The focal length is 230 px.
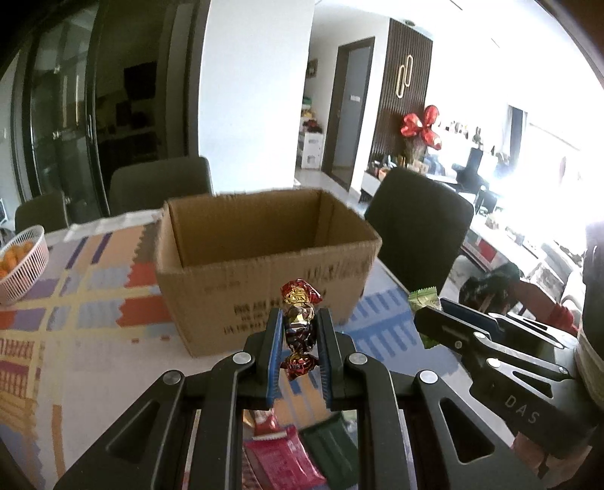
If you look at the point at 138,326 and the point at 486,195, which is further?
the point at 486,195

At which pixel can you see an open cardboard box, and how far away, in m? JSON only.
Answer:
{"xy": [264, 271], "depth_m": 0.202}

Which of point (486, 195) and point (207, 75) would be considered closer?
point (207, 75)

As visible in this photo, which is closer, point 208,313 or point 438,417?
point 438,417

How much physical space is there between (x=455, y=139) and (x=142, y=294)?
3650 millimetres

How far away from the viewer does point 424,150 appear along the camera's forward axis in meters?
2.243

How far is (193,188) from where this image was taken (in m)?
0.670

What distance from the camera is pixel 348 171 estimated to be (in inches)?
121.45

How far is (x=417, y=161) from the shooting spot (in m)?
2.313

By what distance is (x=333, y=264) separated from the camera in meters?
0.231

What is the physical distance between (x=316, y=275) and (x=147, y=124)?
136.84 inches

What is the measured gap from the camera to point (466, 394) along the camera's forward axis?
0.228m

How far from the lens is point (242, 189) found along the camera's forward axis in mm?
1385

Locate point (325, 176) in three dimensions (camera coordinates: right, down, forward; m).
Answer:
(0.386, -1.192, 3.306)

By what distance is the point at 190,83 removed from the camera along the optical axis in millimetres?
876

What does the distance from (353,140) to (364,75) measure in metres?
1.007

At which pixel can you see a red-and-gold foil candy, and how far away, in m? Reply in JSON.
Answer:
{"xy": [300, 317], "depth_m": 0.123}

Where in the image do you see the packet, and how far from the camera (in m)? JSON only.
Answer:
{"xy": [425, 298], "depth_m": 0.149}

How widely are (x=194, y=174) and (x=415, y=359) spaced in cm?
75.5

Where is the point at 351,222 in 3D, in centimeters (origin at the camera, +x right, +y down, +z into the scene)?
(6.8, -4.4, 29.5)
